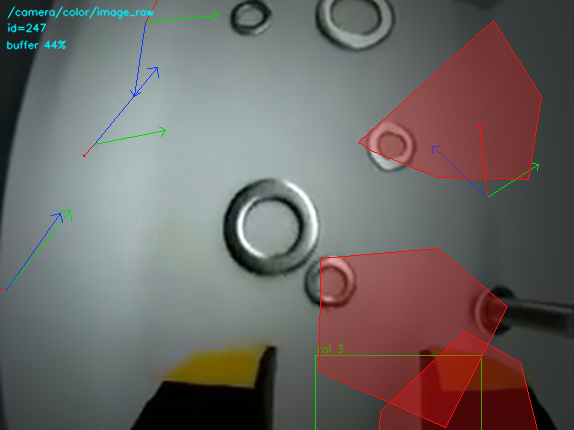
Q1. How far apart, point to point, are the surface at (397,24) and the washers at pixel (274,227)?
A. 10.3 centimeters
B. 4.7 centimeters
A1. A

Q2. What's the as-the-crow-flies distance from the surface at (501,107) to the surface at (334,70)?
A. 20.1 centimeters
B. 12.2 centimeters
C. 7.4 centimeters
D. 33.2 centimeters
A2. C

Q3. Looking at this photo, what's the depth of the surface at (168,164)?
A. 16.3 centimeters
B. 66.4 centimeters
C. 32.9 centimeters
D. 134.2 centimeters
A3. A

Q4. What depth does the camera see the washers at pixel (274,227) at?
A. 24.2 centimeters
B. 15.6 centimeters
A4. B

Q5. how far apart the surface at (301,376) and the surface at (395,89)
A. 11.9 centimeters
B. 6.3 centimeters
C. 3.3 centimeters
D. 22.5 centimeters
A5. A

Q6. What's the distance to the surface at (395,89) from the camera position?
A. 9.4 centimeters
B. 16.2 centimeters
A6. B

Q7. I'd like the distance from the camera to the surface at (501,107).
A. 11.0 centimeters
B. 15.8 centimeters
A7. B

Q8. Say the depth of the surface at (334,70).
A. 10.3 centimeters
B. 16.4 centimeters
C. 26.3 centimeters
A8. B

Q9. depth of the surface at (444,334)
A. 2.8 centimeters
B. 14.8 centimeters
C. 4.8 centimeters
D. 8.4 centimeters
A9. B

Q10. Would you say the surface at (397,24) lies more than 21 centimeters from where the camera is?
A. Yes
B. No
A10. B

